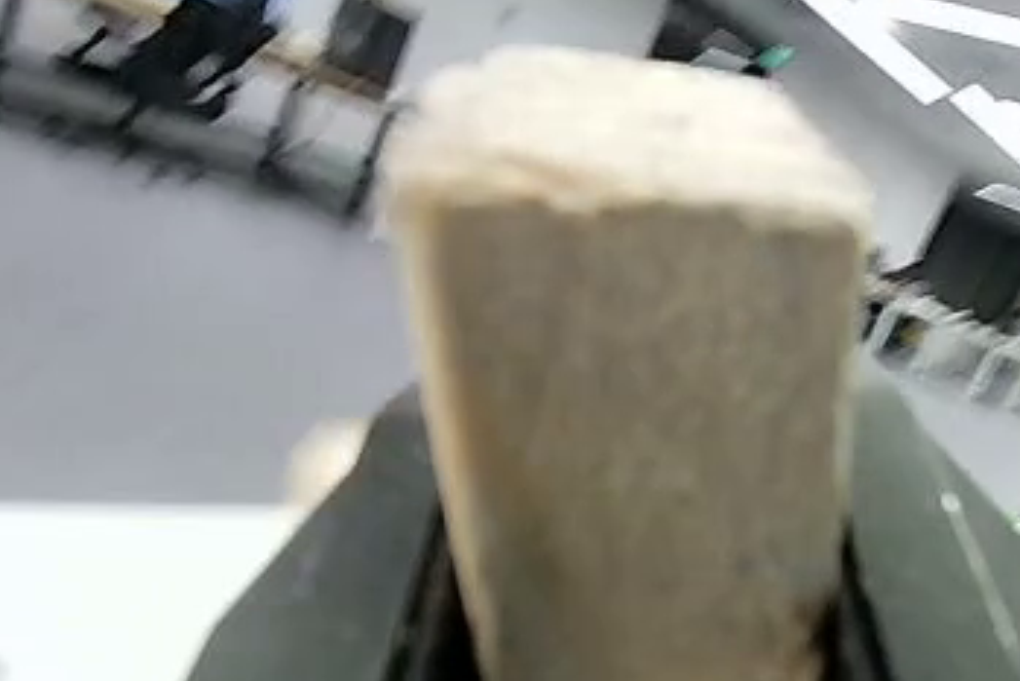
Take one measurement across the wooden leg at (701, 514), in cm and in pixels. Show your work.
Real size ≈ 2.6 cm
Opposite edges: (445, 514), (840, 514)
Size in pixels = 840 - 445 = 395 px
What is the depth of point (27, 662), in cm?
40.9
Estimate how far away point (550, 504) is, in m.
0.057
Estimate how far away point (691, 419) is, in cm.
5.5
